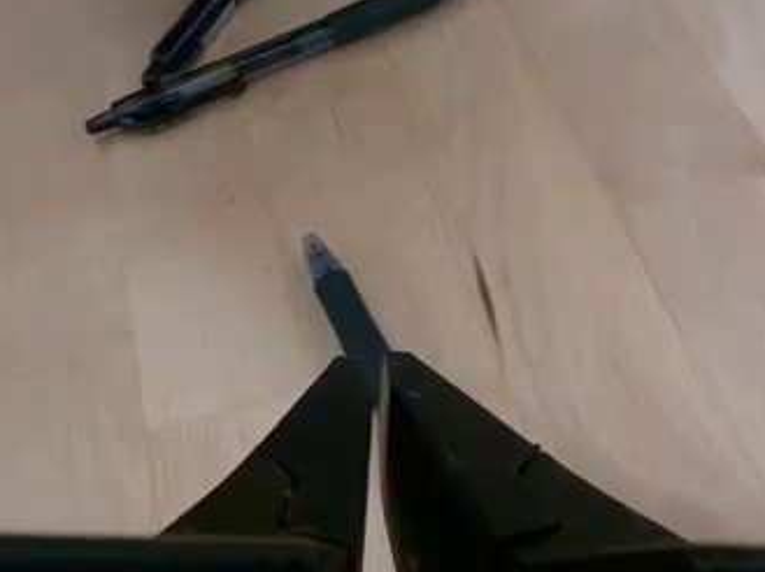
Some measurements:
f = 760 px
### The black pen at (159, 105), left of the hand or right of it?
Left

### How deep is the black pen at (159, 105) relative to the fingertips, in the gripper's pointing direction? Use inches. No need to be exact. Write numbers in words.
Six inches

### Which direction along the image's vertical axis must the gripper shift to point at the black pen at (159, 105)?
Up

